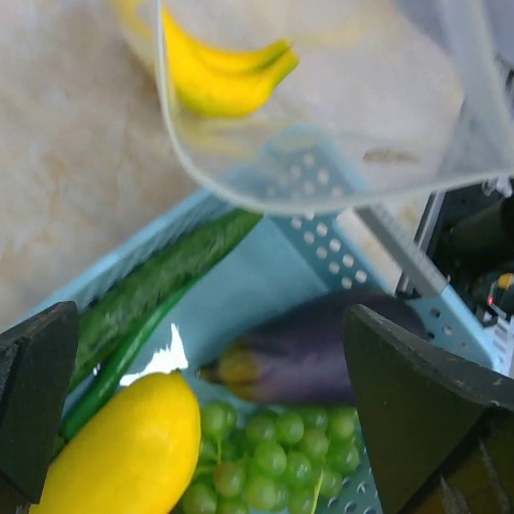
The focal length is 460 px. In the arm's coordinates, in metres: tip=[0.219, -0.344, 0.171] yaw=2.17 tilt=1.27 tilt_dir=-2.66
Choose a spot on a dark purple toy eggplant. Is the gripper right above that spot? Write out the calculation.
Dark purple toy eggplant: pixel (280, 366)
Where the gripper would land: (124, 370)
Offset right in the image ≈ 0.086 m
Offset up in the image ≈ 0.004 m
Image right, in the arm's axes = (cos(yaw), sin(yaw)) = (cos(2.17), sin(2.17)) = (-0.564, 0.826)
Image up, in the arm's axes = (-sin(yaw), cos(yaw)) = (-0.826, -0.564)
Move = offset right × image right + offset up × image up = 0.086 × (-0.564, 0.826) + 0.004 × (-0.826, -0.564) = (-0.052, 0.069) m
Goal = tip + move = (0.219, -0.344) + (-0.052, 0.069) = (0.167, -0.275) m
Distance to move = √((-0.052)² + 0.069²) = 0.086 m
Lined up (within 0.02 m)? 0.086 ≥ 0.02, so no
